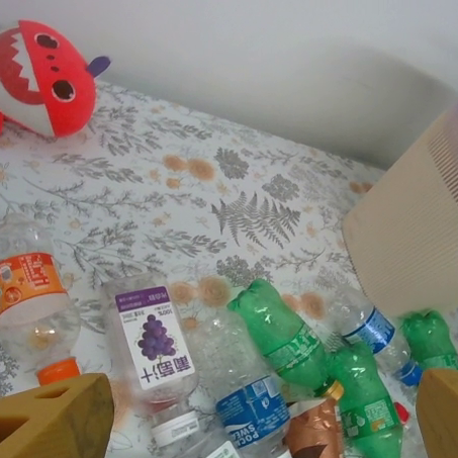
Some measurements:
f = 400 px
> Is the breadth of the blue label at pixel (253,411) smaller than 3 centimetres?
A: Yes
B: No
B: No
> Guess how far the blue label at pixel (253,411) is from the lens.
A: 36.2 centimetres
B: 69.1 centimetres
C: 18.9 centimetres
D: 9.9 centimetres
A: 36.2 centimetres
